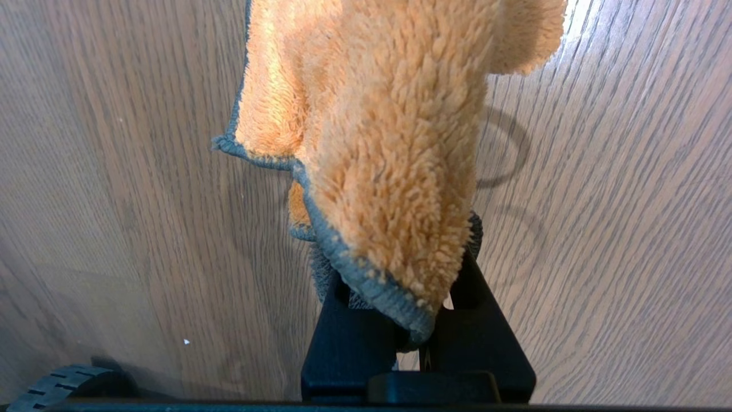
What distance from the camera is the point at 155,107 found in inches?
10.64

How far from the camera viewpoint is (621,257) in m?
0.27

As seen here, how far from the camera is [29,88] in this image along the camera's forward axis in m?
0.28

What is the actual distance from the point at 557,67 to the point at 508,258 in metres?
0.14

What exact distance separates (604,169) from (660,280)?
109mm

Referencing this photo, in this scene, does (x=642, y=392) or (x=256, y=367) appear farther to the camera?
(x=256, y=367)

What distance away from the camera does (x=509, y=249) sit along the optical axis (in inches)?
10.97

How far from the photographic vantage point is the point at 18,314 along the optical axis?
1.438 ft

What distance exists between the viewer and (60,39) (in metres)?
0.26

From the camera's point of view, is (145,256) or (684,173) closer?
(684,173)

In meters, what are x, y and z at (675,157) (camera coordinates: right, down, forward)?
(0.198, -0.029, 0.228)

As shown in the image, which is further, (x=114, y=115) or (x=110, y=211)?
(x=110, y=211)

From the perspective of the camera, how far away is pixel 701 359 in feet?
0.98

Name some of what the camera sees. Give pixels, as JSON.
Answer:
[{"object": "cloth", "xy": [388, 142]}]

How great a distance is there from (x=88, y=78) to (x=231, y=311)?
233mm

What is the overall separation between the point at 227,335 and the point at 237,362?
44 mm

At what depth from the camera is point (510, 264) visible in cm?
28.5

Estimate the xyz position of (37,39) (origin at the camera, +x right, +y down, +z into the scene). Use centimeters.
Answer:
(-23.3, -11.6, 26.0)
